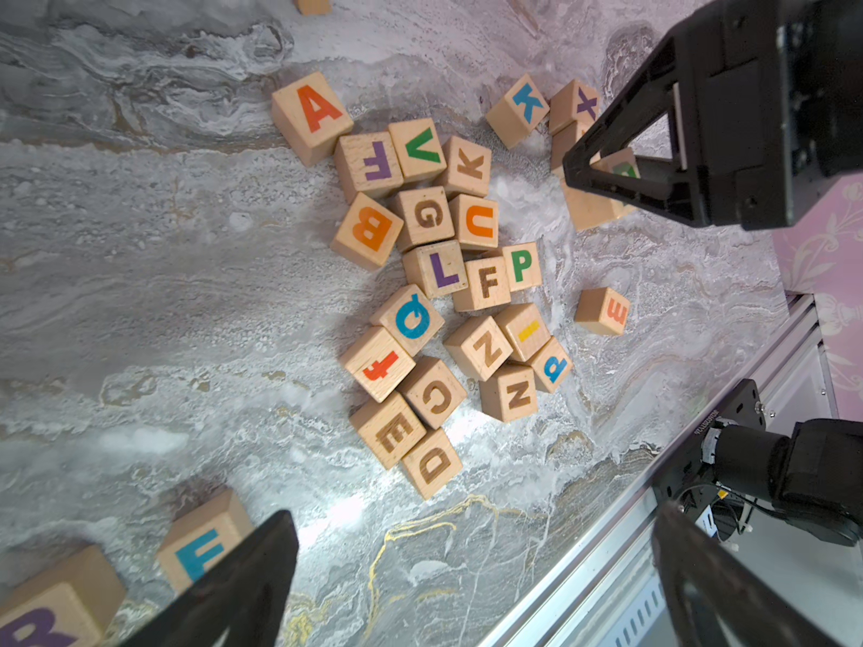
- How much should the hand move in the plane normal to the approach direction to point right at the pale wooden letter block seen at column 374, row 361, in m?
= left 0.057; down 0.024
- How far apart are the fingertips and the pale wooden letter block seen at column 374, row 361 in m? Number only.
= 0.127
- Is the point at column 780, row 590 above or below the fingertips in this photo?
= below
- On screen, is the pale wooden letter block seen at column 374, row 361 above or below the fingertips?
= above
